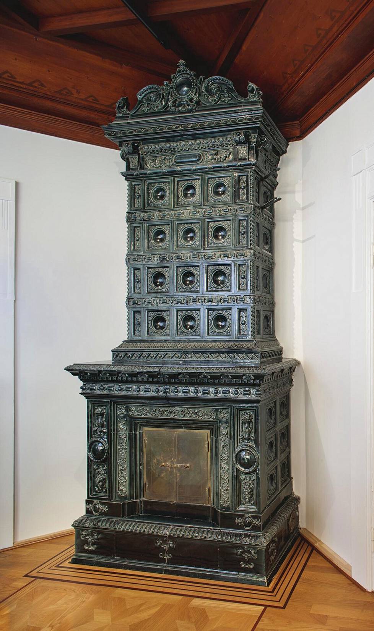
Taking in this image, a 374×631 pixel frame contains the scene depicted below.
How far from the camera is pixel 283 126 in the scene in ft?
11.4

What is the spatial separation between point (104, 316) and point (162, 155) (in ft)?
4.10

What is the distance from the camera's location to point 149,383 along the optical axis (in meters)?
2.90

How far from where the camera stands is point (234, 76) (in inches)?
127

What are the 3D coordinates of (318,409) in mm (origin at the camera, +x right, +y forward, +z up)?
(876, 3230, -629)

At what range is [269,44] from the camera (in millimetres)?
2844

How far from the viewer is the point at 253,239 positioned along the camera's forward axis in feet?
9.79

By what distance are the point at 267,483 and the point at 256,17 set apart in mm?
2683

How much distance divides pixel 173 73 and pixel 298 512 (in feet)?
10.6

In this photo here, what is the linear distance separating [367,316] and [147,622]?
1945mm

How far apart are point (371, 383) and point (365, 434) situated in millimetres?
294

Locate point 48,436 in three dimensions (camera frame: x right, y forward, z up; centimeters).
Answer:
(-98, 345, -86)

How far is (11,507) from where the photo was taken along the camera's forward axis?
324 cm

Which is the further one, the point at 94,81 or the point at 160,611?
the point at 94,81

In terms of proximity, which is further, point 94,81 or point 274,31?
point 94,81

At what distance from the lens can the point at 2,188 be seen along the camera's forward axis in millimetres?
3281

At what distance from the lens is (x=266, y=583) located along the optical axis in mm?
2674

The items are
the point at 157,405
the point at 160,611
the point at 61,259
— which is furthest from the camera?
the point at 61,259

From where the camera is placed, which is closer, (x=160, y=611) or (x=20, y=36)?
(x=160, y=611)

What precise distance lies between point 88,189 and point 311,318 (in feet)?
6.16

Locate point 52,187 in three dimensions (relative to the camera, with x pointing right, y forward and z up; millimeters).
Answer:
(-965, 3488, 921)

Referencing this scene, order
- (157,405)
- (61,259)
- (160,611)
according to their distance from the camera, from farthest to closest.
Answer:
(61,259) → (157,405) → (160,611)

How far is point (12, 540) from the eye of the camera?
3229 millimetres
